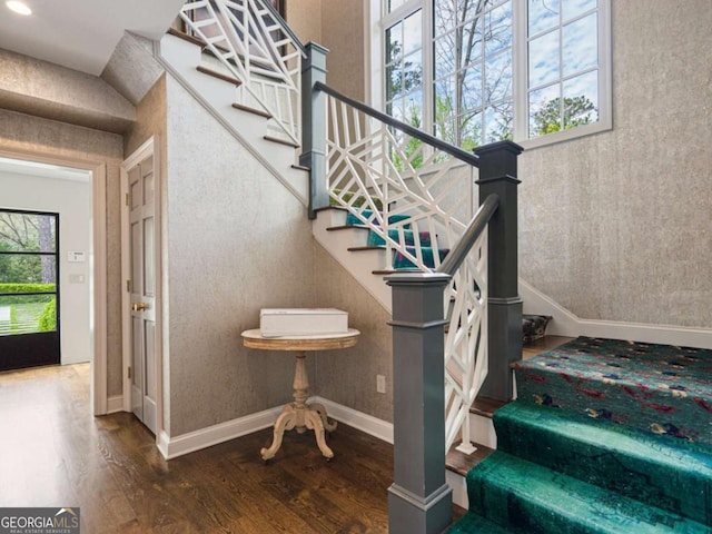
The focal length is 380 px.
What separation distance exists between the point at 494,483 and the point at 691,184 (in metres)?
2.04

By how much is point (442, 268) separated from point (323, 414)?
1508mm

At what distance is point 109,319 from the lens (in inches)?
121

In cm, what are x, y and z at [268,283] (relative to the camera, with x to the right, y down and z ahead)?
(-63, 12, 276)

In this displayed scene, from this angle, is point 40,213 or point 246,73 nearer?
point 246,73

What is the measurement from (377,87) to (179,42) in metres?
2.18

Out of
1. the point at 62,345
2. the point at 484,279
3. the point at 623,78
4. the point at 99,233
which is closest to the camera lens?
the point at 484,279

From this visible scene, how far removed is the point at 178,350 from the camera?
2.34 m

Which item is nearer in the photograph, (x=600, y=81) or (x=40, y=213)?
(x=600, y=81)

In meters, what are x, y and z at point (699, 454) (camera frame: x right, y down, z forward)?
(1.19, 0.65, 1.32)

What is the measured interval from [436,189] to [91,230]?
9.49ft

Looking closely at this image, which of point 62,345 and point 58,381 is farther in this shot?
point 62,345

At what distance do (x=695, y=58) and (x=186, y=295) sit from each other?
10.8ft

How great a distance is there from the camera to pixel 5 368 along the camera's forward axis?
4609 mm

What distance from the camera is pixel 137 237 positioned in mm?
2969

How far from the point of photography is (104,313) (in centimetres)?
304

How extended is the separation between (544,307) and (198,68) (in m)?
2.85

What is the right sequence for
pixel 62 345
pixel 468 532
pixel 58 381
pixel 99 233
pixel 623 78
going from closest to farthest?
pixel 468 532 → pixel 623 78 → pixel 99 233 → pixel 58 381 → pixel 62 345

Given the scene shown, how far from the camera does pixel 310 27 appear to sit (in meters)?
4.46

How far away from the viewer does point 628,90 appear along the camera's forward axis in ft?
7.88

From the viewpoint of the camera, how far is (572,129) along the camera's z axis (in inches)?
104

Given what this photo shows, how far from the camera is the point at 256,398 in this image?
105 inches

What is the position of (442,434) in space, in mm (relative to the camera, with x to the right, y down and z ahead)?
(325, 632, 1441)
